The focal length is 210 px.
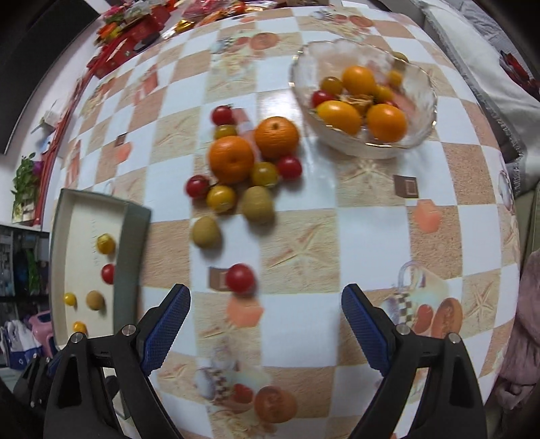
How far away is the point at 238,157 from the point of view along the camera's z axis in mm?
148

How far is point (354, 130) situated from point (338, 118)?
1.7 centimetres

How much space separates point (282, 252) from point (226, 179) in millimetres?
72

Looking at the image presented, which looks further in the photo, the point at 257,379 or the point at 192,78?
the point at 192,78

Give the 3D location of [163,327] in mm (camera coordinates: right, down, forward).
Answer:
(-44, 41, 75)

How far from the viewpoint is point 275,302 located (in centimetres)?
15.8

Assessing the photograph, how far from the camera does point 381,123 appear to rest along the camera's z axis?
12.8 centimetres

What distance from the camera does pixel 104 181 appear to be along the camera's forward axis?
22.0 cm

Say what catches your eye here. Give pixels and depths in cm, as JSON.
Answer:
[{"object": "lone red tomato", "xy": [240, 277], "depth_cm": 14.8}]

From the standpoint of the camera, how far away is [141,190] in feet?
0.66

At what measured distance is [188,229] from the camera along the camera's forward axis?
0.18 meters

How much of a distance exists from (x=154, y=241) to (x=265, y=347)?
0.14 meters

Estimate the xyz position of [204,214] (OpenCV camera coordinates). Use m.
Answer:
(-0.054, -0.014, 0.180)

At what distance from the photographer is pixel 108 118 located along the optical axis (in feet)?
0.81

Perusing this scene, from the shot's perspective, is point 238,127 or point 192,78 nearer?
point 238,127

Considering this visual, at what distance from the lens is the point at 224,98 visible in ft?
0.63

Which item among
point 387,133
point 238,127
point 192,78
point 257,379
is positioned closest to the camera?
point 387,133

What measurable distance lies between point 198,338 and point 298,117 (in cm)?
22.6
